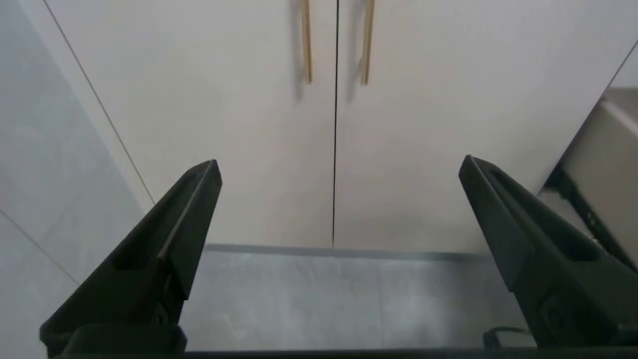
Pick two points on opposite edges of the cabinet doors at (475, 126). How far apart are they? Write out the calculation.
Actual size ≈ 38.6 cm
Edge pixels: (338, 126), (580, 126)
Apparent size = 580 - 338 = 242 px
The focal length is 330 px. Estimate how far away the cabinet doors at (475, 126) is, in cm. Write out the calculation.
Distance from the camera = focal length * actual size / apparent size = 330 * 38.6 / 242 = 52.6 cm
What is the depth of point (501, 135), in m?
0.52
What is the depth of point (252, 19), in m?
0.41
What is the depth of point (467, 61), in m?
0.44
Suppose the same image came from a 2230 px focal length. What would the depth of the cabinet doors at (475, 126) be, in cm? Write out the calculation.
Distance from the camera = focal length * actual size / apparent size = 2230 * 38.6 / 242 = 355.7 cm
